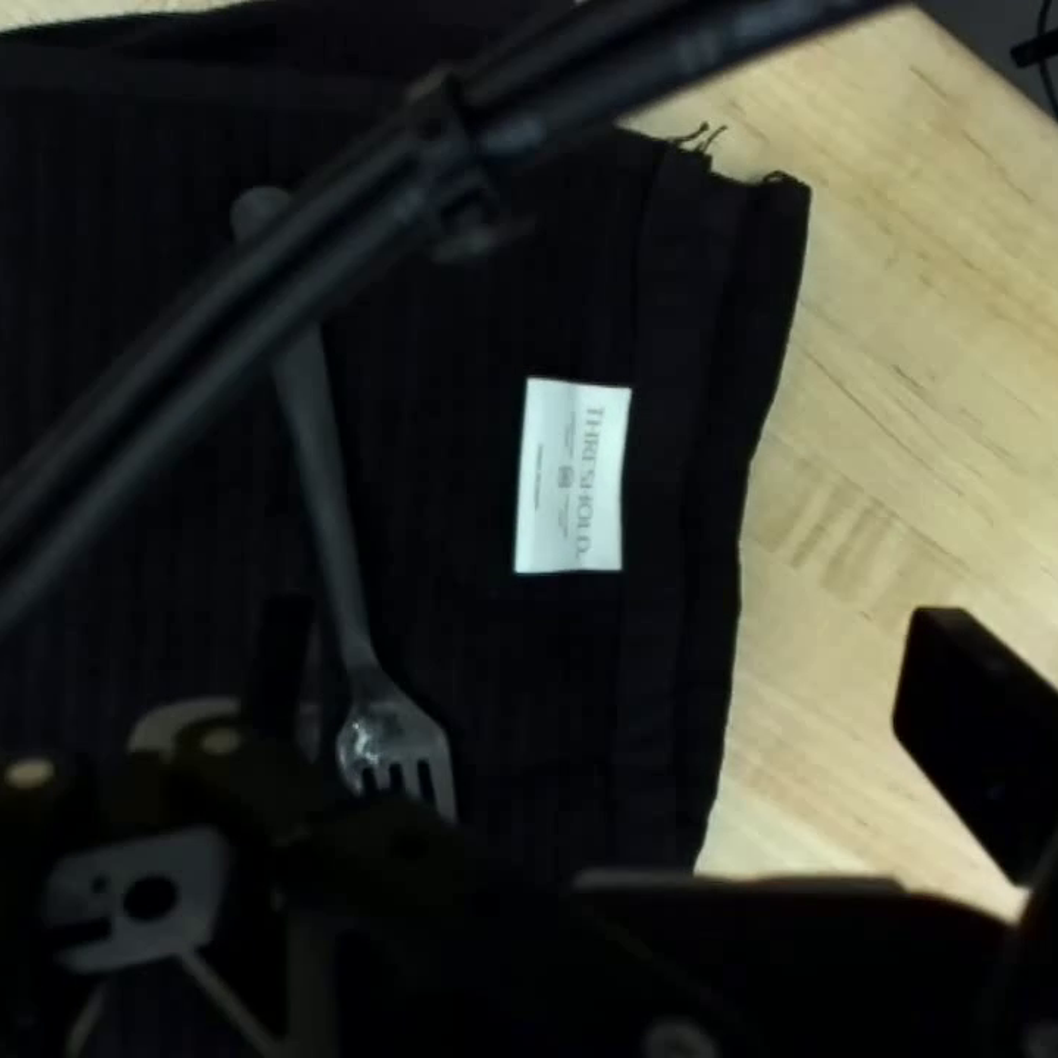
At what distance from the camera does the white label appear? 222 millimeters from the camera.
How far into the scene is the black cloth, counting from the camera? I'd say 200 millimeters.
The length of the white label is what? Roughly 39 millimeters.
